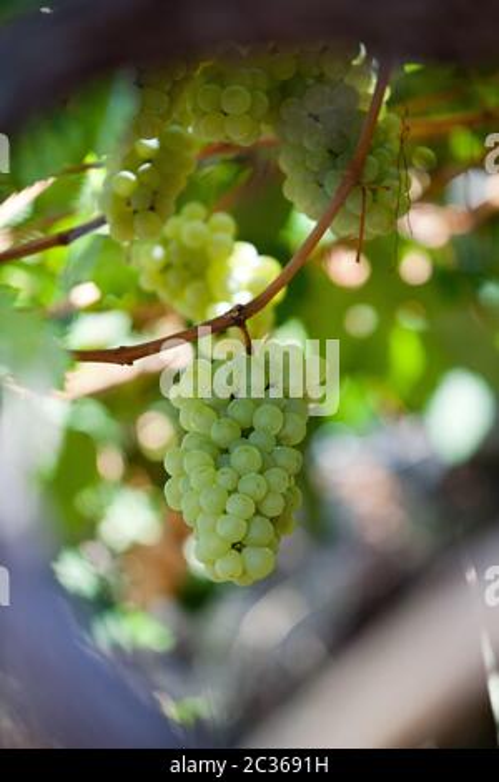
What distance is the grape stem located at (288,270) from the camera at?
135 centimeters

